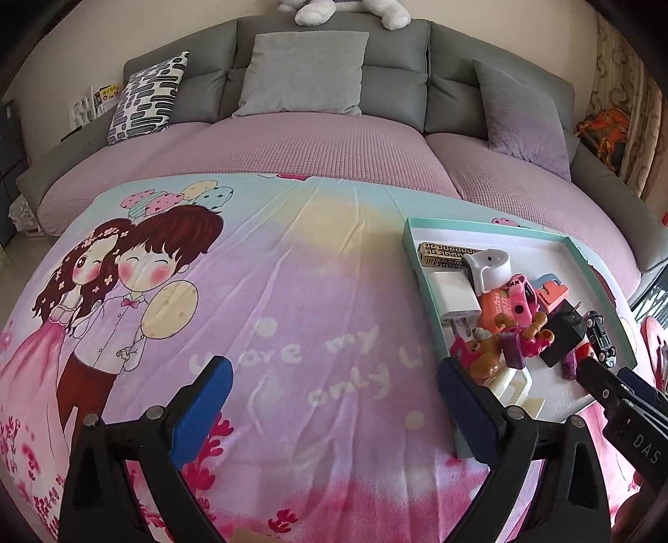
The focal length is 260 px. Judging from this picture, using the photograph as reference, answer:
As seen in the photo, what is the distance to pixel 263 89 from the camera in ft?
1.945

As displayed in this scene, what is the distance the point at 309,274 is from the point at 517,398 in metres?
0.204

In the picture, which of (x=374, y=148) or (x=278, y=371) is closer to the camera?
(x=278, y=371)

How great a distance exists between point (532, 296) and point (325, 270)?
209 millimetres

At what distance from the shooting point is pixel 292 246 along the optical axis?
0.843 ft

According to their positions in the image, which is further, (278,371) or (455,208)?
(455,208)

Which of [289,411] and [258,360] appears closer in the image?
[289,411]

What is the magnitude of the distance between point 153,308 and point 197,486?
0.166 metres

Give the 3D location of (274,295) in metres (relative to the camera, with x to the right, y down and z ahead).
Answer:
(-0.051, 0.006, 0.219)

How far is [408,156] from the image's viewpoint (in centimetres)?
46.4

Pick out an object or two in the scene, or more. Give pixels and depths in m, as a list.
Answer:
- tray (479, 227): 0.263 m

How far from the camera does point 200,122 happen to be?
77.5 cm

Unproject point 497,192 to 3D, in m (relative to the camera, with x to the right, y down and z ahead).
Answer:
(0.333, -0.194, 0.417)

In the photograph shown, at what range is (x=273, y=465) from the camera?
0.132 metres

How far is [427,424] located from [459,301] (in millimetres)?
98

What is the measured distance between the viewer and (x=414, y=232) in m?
0.264

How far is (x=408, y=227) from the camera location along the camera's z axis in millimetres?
242

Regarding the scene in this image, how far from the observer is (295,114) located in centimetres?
61.4
